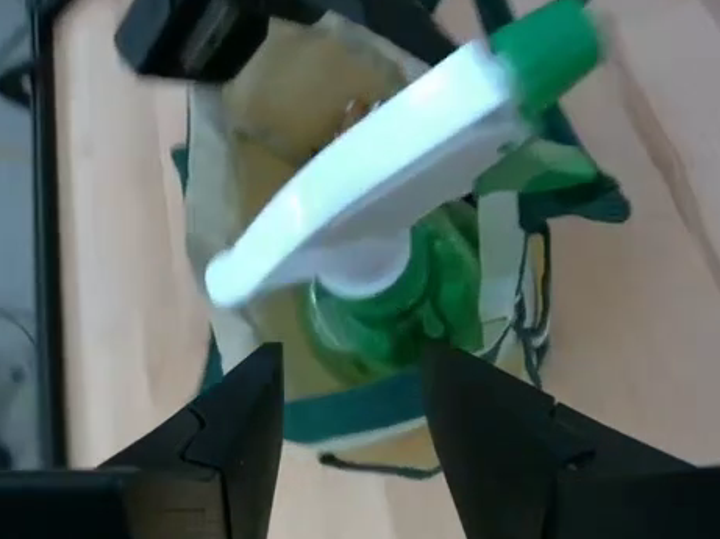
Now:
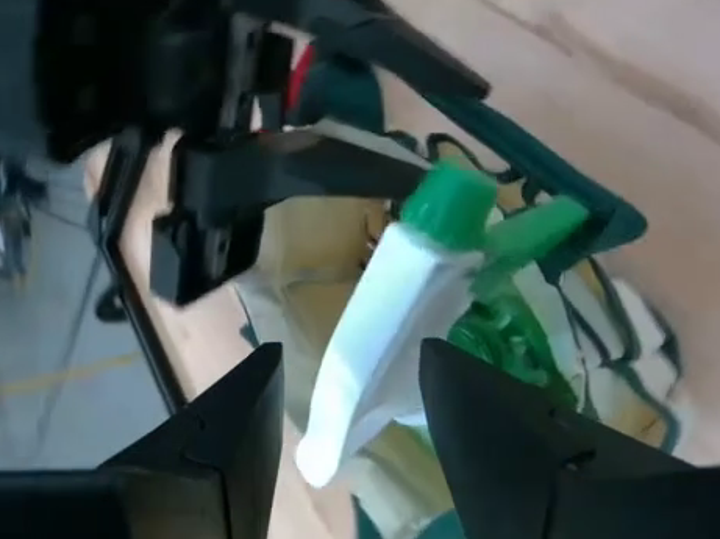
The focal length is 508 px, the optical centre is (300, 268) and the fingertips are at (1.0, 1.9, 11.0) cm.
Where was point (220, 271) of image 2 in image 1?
[198, 65]
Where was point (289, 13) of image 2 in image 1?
out of view
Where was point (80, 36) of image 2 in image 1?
out of view
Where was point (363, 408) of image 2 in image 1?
[309, 243]
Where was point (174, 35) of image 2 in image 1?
out of view
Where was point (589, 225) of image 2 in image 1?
[586, 189]
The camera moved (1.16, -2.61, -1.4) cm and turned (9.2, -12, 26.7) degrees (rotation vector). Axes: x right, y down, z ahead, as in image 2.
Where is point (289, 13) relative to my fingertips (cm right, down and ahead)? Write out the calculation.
In image 1: out of view, so can't triangulate
Depth: about 14.1 cm
Right of the camera = (x - centre x) * depth / focal length = (289 - 300) * 14.1 / 508 = -0.3 cm
Down from the camera = (y - centre y) * depth / focal length = (13 - 268) * 14.1 / 508 = -7.1 cm
Offset = (right, down, depth) - fingertips = (-0.3, -7.1, 14.1) - (1.0, 1.9, 11.0) = (-1.3, -9.0, 3.1) cm
Between the fingers? no
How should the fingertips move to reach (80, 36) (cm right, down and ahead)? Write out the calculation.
In image 1: out of view, so can't triangulate
Depth: about 13.4 cm
Right of the camera = (x - centre x) * depth / focal length = (80 - 300) * 13.4 / 508 = -5.8 cm
Down from the camera = (y - centre y) * depth / focal length = (36 - 268) * 13.4 / 508 = -6.1 cm
Offset = (right, down, depth) - fingertips = (-5.8, -6.1, 13.4) - (1.0, 1.9, 11.0) = (-6.8, -8.0, 2.4) cm
Between the fingers? no
